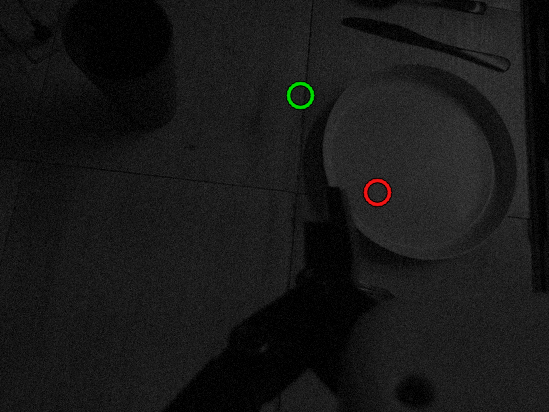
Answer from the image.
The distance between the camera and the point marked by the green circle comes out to 52.4 cm.
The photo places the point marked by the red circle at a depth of 50.2 cm.
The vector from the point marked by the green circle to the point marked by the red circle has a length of 15.7 cm.
